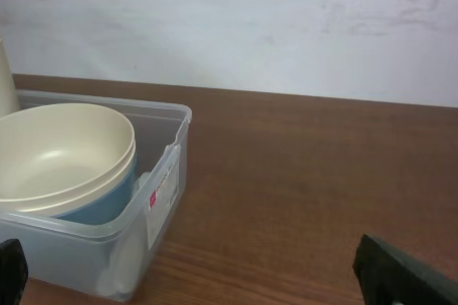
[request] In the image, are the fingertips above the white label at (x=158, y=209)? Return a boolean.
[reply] false
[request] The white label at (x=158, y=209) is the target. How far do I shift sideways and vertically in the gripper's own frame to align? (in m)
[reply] left: 0.022 m, down: 0.101 m
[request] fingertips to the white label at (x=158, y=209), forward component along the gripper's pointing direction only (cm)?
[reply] 15.7 cm
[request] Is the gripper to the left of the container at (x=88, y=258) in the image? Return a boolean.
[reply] false
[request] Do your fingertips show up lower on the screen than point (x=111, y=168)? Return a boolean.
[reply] true
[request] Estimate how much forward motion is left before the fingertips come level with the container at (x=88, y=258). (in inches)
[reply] 3.9 in
